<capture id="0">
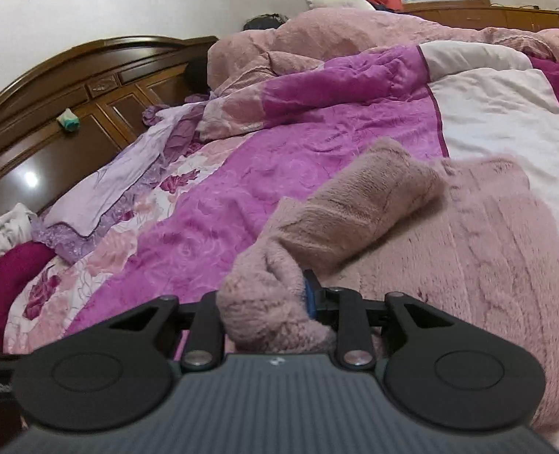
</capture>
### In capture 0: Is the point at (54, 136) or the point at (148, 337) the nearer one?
The point at (148, 337) is closer.

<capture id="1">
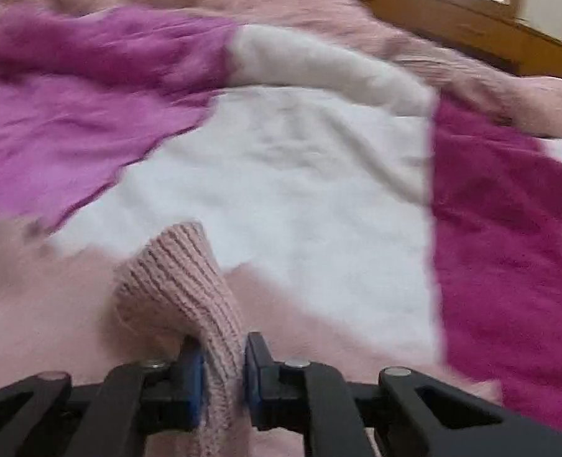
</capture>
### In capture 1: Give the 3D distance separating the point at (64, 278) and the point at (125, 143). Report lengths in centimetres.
Around 22 cm.

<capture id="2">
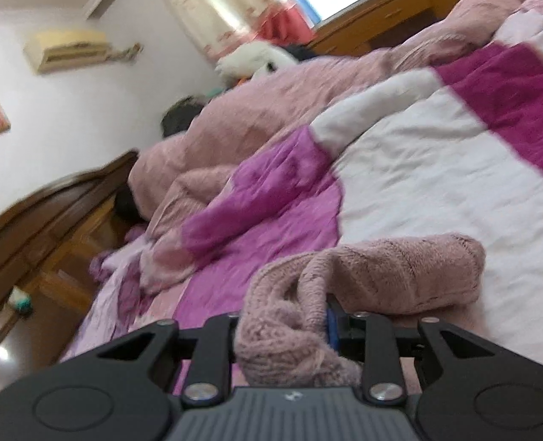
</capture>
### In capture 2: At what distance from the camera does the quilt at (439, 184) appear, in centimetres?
It's about 38 cm away.

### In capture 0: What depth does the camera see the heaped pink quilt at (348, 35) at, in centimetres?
The camera is 78 cm from the heaped pink quilt at (348, 35).

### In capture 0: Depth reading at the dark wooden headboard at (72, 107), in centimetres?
Maybe 84 cm.

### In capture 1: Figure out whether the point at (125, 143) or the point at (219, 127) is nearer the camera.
It's the point at (125, 143).

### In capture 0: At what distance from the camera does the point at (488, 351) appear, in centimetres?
Approximately 5 cm.

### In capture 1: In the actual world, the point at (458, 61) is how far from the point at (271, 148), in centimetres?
I get 36 cm.

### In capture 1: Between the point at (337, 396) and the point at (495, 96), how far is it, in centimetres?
Around 68 cm.

